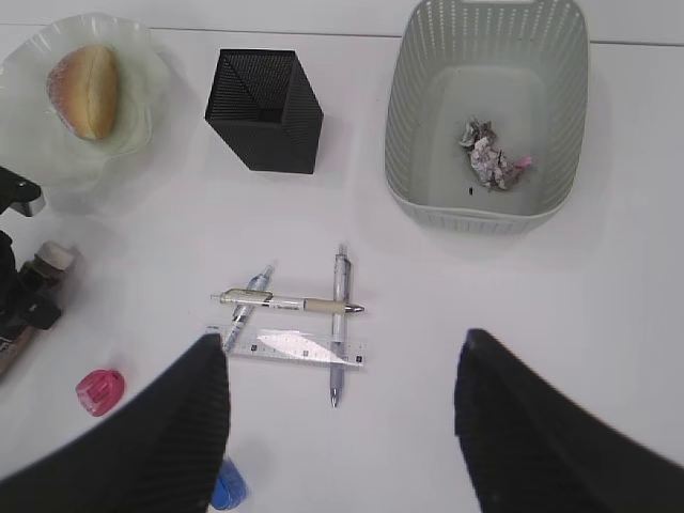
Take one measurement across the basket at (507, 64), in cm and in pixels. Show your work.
True size ≈ 15.8 cm
Opposite edges: (388, 113), (583, 118)
Size in the image = √((583 − 388)² + (118 − 113)²) = 195 px
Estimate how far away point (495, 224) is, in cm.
42.9
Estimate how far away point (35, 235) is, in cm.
59.1
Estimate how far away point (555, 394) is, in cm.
8.9
